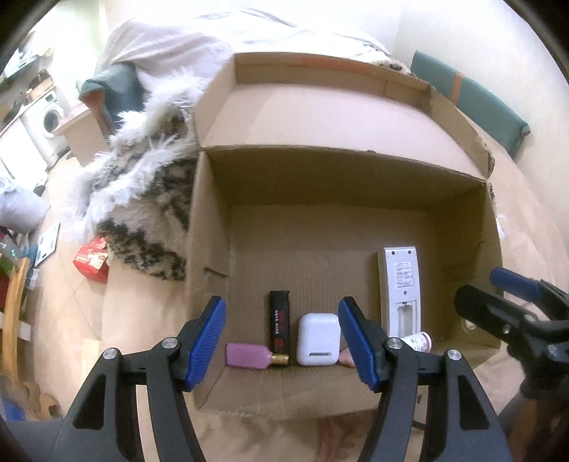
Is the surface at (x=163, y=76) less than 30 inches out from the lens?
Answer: Yes
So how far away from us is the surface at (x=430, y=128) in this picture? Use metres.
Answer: 0.194 metres from the camera.
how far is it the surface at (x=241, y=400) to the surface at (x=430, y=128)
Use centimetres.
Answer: ~33.2 centimetres
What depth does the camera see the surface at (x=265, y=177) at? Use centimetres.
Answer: The depth is 17.8 centimetres.
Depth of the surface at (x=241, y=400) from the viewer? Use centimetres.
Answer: It's roughly 12.1 centimetres from the lens.
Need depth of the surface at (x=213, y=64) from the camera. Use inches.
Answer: That's 11.9 inches.
